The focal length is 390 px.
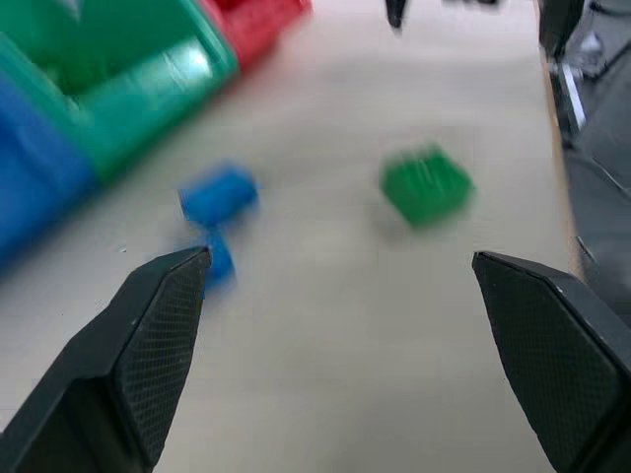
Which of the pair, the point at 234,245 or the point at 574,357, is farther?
the point at 234,245

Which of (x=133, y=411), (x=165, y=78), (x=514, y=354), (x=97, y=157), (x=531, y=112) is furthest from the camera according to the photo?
(x=531, y=112)

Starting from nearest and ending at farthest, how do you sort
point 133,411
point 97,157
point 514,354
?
1. point 133,411
2. point 514,354
3. point 97,157

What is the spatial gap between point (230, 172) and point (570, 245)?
0.550 ft

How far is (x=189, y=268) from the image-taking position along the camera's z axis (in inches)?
3.39

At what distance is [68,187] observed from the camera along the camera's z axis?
0.531ft

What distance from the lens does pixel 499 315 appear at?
0.09 meters

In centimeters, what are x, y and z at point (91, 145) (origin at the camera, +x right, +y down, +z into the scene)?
(-10.1, -4.2, 17.3)

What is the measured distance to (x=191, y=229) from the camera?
0.19 meters

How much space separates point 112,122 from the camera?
18.4 centimetres

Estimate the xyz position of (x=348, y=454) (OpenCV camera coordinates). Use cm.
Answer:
(0.9, 5.9, 10.5)

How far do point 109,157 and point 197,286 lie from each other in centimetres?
12.2

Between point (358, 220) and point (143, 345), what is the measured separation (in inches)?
5.57

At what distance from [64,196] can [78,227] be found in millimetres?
33

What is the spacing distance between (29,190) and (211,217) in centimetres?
7.1

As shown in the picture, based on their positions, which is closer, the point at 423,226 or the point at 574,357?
the point at 574,357

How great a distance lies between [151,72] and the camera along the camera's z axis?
0.21 metres

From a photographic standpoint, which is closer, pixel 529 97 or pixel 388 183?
pixel 388 183

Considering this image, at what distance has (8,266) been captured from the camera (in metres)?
0.17

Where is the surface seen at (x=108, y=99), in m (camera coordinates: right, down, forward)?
(-0.100, -0.067, 0.186)

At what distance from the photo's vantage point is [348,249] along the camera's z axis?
180mm

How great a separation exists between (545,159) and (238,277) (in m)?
0.19

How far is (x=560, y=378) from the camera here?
0.221 feet
